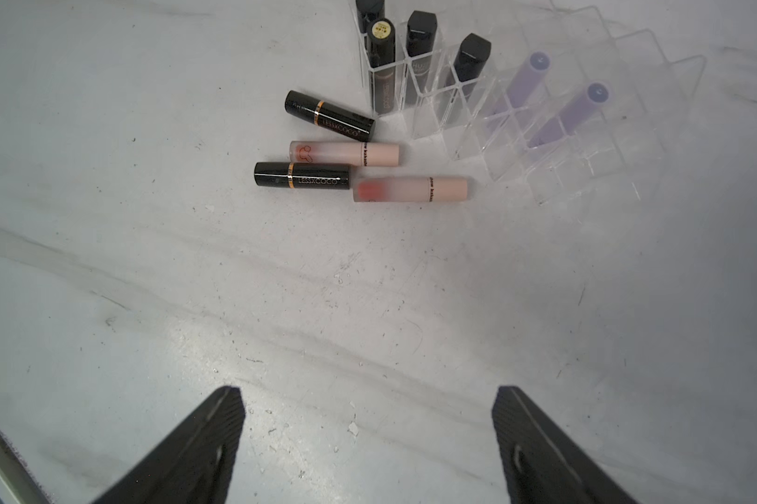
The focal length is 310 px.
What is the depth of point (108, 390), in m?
0.25
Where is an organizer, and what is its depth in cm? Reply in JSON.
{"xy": [571, 110], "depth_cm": 21.3}
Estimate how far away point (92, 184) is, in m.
0.28
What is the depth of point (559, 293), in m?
0.25
